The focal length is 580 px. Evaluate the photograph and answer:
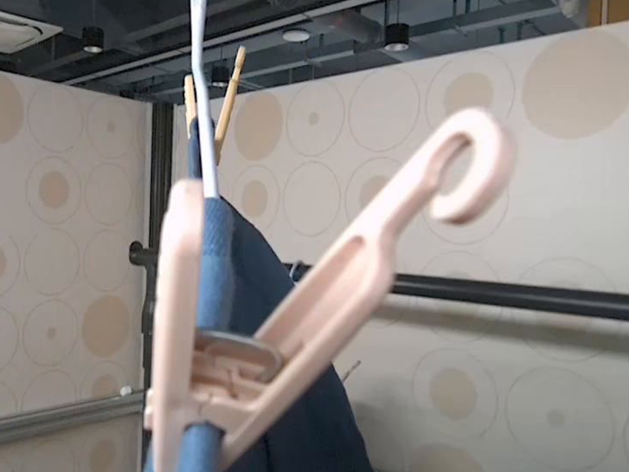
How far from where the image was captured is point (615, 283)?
667 millimetres

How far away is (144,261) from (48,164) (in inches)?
11.83

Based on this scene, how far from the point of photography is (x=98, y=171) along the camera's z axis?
0.959 meters

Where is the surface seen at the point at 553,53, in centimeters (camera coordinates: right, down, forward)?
(24.2, -18.0, 69.0)

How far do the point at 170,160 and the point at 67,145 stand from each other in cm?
19.7

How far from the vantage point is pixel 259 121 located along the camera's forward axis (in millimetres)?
935

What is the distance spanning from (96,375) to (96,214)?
0.878 feet

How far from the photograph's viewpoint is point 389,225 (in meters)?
0.088

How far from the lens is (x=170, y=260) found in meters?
0.077

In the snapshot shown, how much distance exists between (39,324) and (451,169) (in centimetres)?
92.7

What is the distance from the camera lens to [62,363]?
91.6 centimetres

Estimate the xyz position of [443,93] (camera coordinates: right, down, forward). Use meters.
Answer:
(0.144, -0.160, 0.752)

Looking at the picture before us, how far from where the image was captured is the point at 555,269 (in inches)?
27.46

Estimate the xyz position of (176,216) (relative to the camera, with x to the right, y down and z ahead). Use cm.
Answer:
(-1.9, -0.2, 7.8)

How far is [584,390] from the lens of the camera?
0.685m

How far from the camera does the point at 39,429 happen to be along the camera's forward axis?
86.5 cm

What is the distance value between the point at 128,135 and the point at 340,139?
0.407 m
